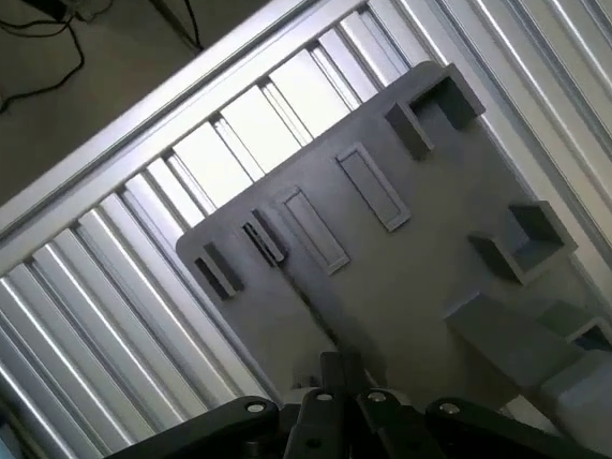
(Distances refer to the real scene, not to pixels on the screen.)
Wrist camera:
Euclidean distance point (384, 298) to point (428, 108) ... 5 in.
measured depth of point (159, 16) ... 44 in.
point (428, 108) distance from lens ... 11 in.
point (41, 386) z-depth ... 11 in.
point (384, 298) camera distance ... 11 in.
